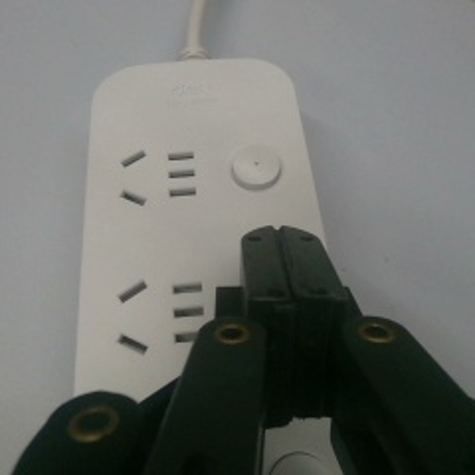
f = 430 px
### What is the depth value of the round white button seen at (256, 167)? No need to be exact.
Approximately 0.13 m.

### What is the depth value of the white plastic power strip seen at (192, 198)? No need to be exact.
Approximately 0.12 m.

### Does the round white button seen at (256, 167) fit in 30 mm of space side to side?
Yep

